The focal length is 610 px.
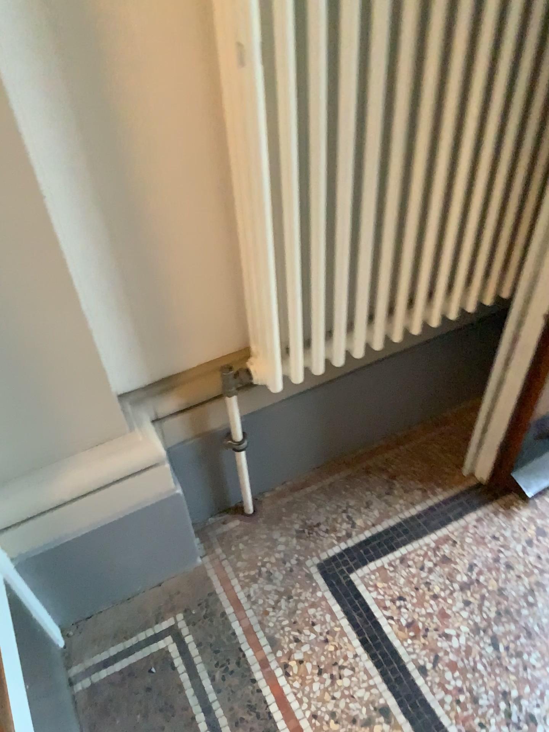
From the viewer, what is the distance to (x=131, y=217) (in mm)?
938

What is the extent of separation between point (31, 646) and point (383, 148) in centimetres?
97

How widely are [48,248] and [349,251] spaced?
494 mm

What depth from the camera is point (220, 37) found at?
743mm

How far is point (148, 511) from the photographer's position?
1.16m

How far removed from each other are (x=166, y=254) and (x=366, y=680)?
2.90ft

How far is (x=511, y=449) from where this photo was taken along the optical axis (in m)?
1.40

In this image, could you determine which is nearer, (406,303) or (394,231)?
(394,231)

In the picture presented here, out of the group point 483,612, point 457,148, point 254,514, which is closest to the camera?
point 457,148

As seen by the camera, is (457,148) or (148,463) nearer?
(457,148)

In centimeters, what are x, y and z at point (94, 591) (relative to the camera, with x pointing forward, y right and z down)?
(126, -37, 48)

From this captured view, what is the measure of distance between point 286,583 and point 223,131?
925 mm

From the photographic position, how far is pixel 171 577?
1.32 m

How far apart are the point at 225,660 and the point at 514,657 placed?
57 centimetres

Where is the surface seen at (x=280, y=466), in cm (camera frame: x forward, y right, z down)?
(145, 2, 26)

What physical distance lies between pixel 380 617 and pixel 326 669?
0.15 metres

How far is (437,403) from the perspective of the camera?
5.30ft

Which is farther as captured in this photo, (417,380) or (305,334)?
(417,380)

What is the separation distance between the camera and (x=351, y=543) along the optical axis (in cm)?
137

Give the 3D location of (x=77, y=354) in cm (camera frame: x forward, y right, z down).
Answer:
(92, -30, -1)

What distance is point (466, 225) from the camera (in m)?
1.12

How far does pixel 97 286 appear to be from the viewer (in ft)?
3.24

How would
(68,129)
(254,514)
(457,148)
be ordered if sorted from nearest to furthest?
(68,129)
(457,148)
(254,514)
